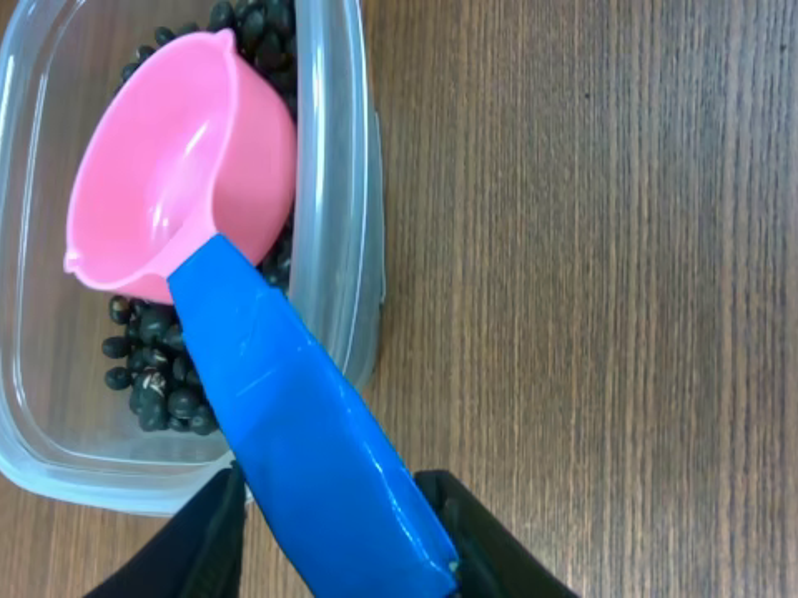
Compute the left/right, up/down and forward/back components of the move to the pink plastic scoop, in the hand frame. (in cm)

left: 4.3, up: 5.5, forward: 9.0

